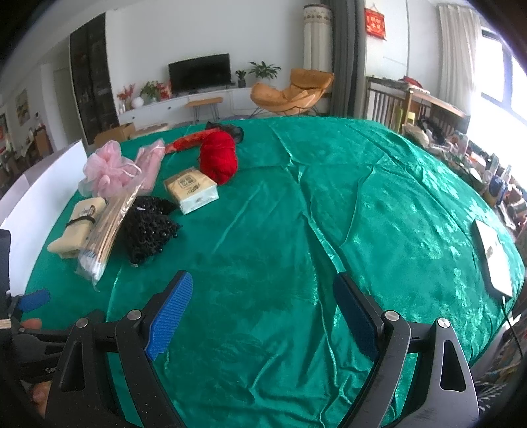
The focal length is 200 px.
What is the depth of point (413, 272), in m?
0.163
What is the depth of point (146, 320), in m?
0.065
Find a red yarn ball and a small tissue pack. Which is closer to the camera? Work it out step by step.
Red yarn ball: at (219, 157), depth ≈ 27.4 cm
Small tissue pack: at (191, 190), depth ≈ 24.8 cm
Depths: 24.8 < 27.4
Closer: small tissue pack
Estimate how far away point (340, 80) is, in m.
1.959
